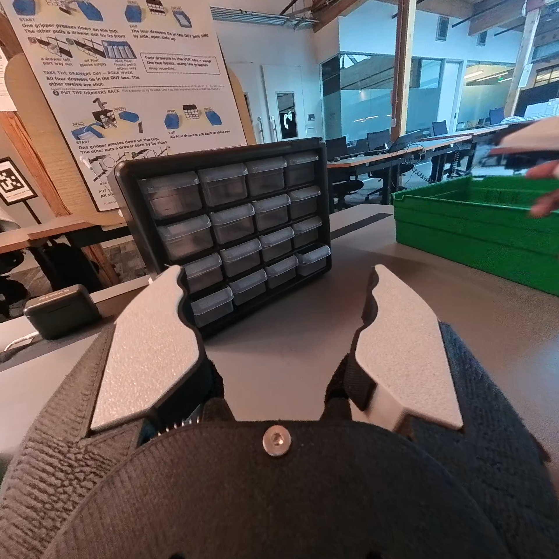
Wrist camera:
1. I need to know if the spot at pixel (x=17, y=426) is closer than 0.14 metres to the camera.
Nope.
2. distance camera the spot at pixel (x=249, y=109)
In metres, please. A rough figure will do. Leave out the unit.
4.4
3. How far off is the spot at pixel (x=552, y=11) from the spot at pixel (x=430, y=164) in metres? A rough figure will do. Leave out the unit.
4.4
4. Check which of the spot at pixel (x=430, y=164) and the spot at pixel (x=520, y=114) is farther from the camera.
spot at pixel (x=520, y=114)
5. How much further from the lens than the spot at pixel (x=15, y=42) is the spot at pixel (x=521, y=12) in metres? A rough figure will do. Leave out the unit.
2.7
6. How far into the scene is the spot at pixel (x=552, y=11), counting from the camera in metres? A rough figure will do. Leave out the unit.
4.7
